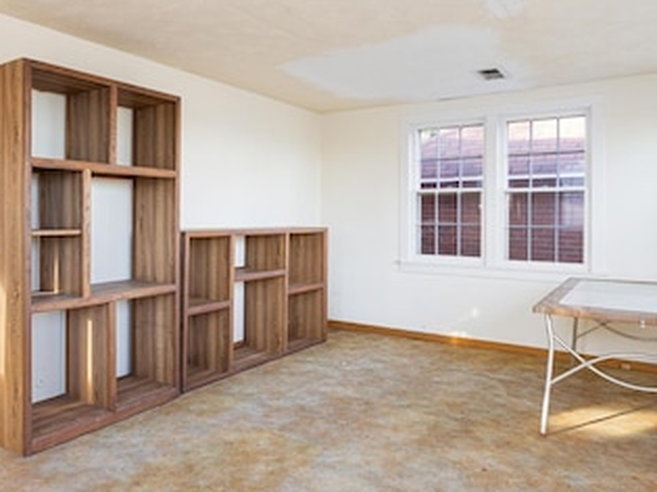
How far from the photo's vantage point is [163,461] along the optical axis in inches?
115

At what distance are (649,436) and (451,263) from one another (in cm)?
255

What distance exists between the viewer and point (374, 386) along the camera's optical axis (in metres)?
4.45

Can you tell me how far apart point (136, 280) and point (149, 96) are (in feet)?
4.33

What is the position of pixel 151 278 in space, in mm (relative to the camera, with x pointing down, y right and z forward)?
(231, -1295, 3947)

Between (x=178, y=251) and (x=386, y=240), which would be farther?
(x=386, y=240)

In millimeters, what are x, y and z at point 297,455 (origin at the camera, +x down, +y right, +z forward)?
(1126, -194, 3133)

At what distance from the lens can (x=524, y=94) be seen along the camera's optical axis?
5.56 m

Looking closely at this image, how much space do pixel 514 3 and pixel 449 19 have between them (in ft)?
1.24

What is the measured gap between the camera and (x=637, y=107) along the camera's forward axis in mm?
5200

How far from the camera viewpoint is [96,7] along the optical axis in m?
3.01

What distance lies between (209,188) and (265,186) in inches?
34.5

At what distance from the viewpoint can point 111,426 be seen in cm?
332

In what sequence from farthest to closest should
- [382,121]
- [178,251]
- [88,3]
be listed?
[382,121] > [178,251] > [88,3]

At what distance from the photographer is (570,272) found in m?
5.54

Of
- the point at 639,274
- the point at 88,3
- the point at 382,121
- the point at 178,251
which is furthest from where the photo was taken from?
the point at 382,121

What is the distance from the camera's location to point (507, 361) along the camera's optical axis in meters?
5.41

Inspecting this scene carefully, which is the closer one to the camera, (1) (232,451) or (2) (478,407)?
(1) (232,451)

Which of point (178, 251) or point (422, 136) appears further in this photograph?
point (422, 136)

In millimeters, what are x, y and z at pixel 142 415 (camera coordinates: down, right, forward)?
(1081, -1200, 3524)

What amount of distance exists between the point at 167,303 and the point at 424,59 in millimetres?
2645

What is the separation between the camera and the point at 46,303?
9.71ft

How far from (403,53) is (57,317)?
308 cm
